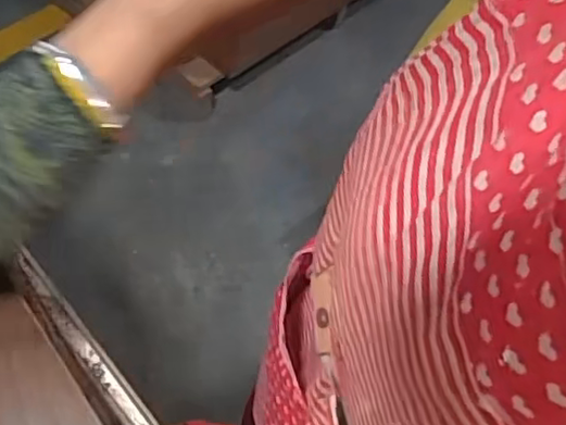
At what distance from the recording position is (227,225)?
1.556 metres

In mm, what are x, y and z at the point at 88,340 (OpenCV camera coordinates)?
(-125, 83, 430)

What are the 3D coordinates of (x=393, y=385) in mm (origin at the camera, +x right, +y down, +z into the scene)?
(31, 51, 218)

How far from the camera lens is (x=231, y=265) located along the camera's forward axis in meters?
1.524

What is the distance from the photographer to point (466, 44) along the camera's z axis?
0.229 meters

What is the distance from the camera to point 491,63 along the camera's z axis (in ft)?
0.714

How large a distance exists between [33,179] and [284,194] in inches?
53.52

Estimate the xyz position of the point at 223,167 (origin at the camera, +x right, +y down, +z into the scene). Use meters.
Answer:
(-0.143, -0.102, 1.580)

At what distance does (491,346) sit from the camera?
0.170m

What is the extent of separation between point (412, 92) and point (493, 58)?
3.4 centimetres

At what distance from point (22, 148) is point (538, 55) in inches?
7.66

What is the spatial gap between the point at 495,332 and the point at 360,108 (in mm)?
1598

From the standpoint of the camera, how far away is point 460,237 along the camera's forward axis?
7.76 inches

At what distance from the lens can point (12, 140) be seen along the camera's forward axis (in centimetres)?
27.9

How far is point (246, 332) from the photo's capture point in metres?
1.501

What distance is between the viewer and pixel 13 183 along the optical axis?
0.915ft
